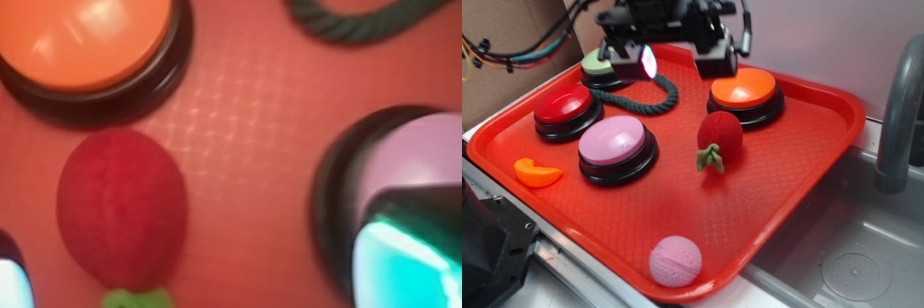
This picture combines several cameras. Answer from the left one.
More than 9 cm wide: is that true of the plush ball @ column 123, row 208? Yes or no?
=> No
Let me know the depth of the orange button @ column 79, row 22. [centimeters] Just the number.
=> 15.6
